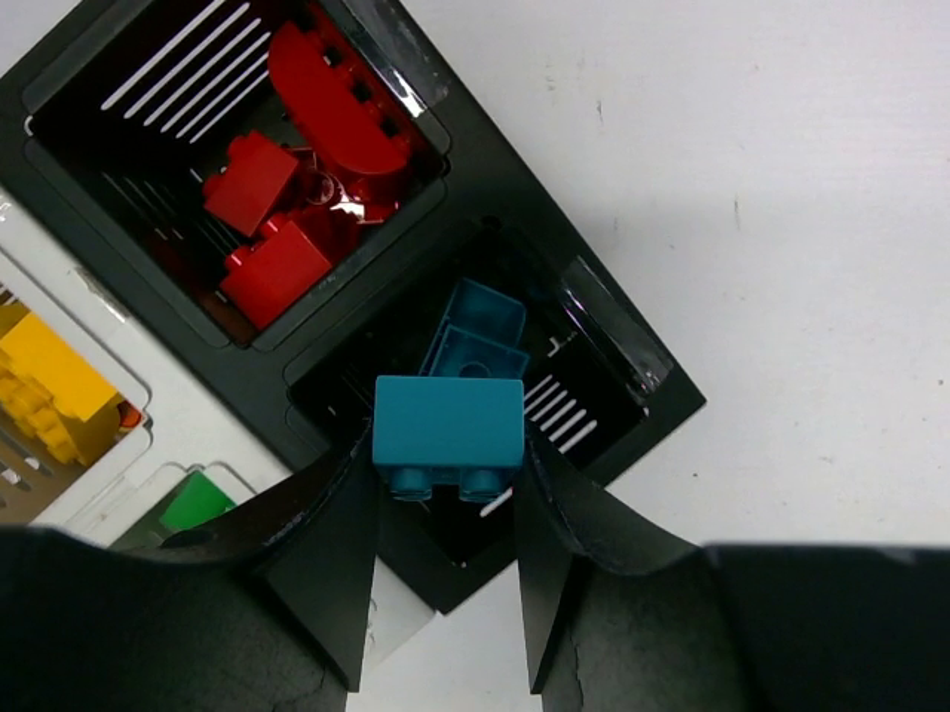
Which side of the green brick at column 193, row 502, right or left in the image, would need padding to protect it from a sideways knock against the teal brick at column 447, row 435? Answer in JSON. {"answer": "right"}
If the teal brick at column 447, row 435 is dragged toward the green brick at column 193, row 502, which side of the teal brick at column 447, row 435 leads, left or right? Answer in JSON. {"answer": "left"}
